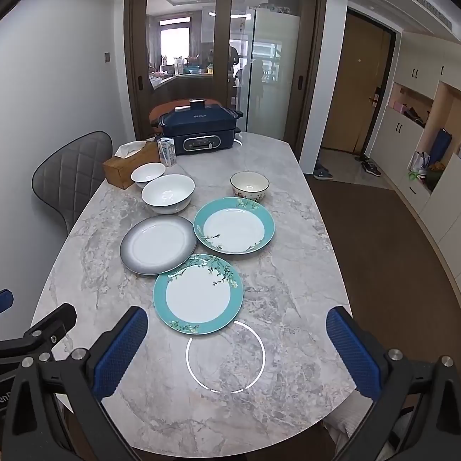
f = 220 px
Pulling the wooden tissue box at pixel (118,168) to centre it in the picture: is the leading edge its right or left side?
right
To push the grey-rimmed white plate at pixel (161,242) off the farther of the photo's left and right edges, which side of it do I poke, left or right?
left
